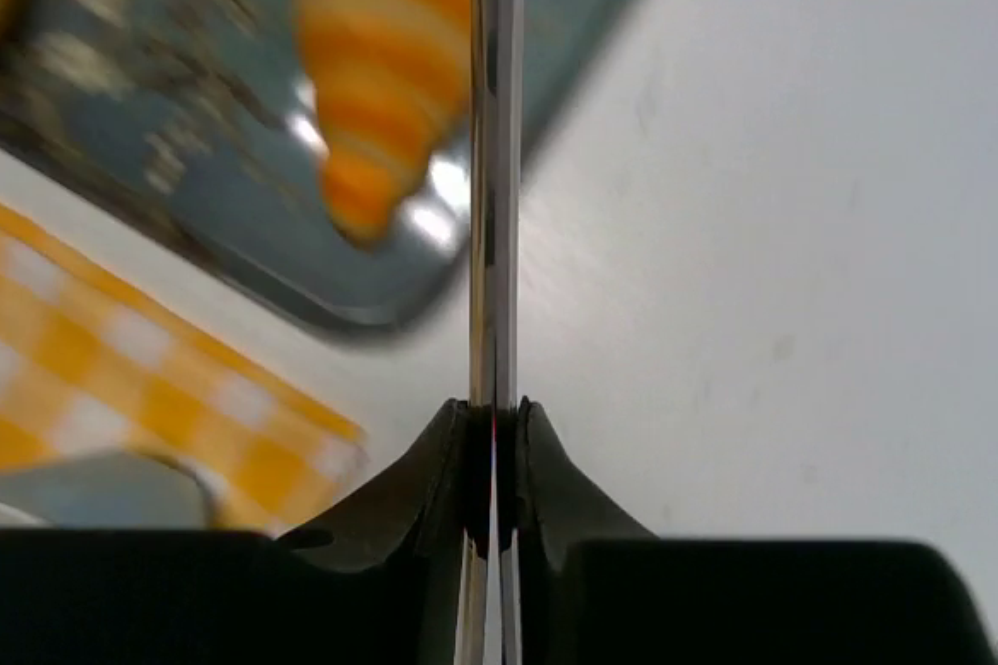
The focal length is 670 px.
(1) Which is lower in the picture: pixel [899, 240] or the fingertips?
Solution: the fingertips
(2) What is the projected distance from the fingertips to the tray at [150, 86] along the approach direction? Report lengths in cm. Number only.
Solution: 17.8
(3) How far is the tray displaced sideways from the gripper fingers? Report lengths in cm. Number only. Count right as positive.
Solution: -15.3
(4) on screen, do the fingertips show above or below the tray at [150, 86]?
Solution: below
